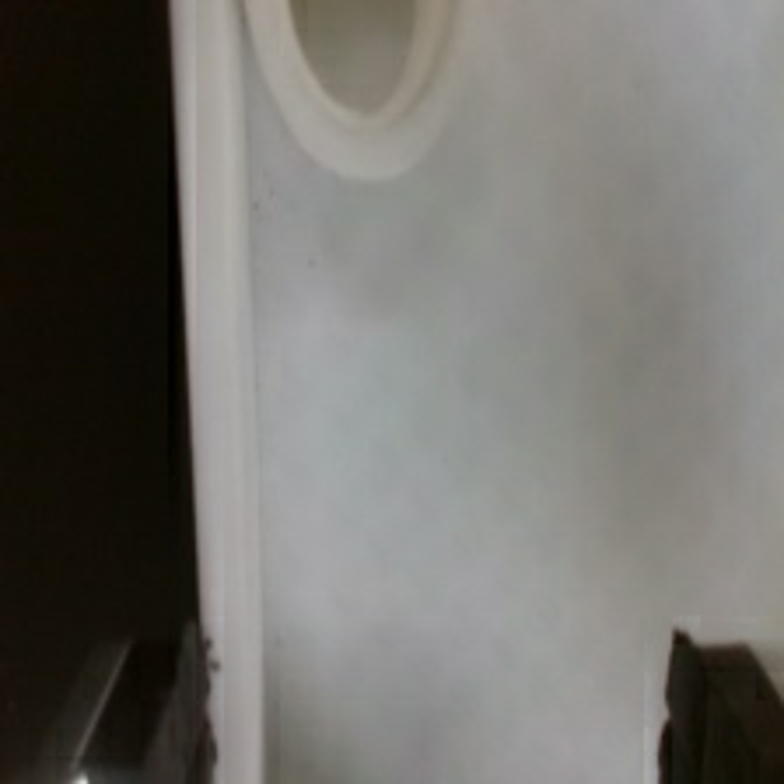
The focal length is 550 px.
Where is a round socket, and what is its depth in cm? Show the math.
Position in the image: (369, 78)
Edges: (271, 89), (449, 89)
Apparent size = 449 − 271 = 178 px
Real size ≈ 3.5 cm
Depth = focal length × real size ÷ apparent size = 550 × 3.5 ÷ 178 = 10.8 cm
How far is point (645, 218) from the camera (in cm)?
11.9
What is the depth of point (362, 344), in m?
0.11
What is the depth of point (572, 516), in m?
0.13
